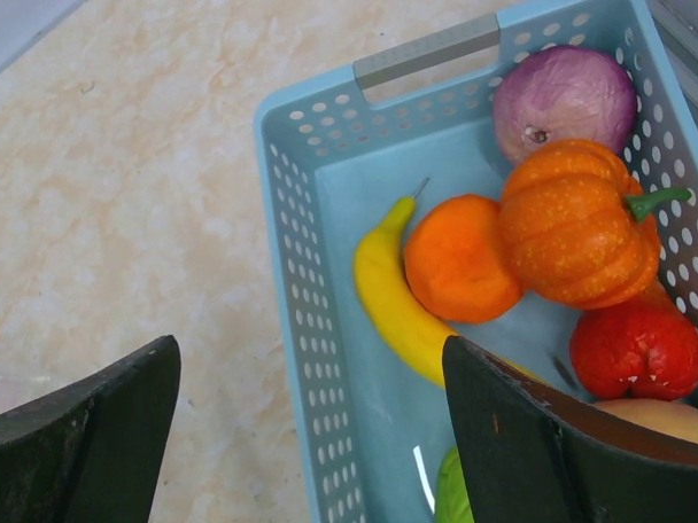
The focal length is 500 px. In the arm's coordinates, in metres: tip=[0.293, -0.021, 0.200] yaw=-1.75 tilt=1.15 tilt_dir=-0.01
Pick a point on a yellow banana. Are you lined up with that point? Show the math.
Yellow banana: at (413, 332)
Spot straight below the gripper: (412, 377)
Gap right in the image ≈ 0.009 m
Gap up in the image ≈ 0.024 m
Image right, in the arm's axes = (cos(yaw), sin(yaw)) = (cos(-1.75), sin(-1.75)) = (-0.178, -0.984)
Image up, in the arm's axes = (-sin(yaw), cos(yaw)) = (0.984, -0.178)
Move = gap right · image right + gap up · image up = 0.009 · (-0.178, -0.984) + 0.024 · (0.984, -0.178) = (0.022, -0.013) m
Target = tip + move = (0.293, -0.021) + (0.022, -0.013) = (0.315, -0.034) m
Length of the move = √(0.022² + (-0.013)²) = 0.026 m
Lined up (within 0.02 m)? 0.026 ≥ 0.02, so no
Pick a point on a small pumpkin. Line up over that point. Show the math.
Small pumpkin: at (579, 232)
Spot straight below the gripper: (412, 377)
Gap right in the image ≈ 0.091 m
Gap up in the image ≈ 0.055 m
Image right, in the arm's axes = (cos(yaw), sin(yaw)) = (cos(-1.75), sin(-1.75)) = (-0.178, -0.984)
Image up, in the arm's axes = (-sin(yaw), cos(yaw)) = (0.984, -0.178)
Move = gap right · image right + gap up · image up = 0.091 · (-0.178, -0.984) + 0.055 · (0.984, -0.178) = (0.038, -0.099) m
Target = tip + move = (0.293, -0.021) + (0.038, -0.099) = (0.331, -0.120) m
Length of the move = √(0.038² + (-0.099)²) = 0.106 m
Lined up before moving (within 0.02 m)? 0.106 ≥ 0.02, so no
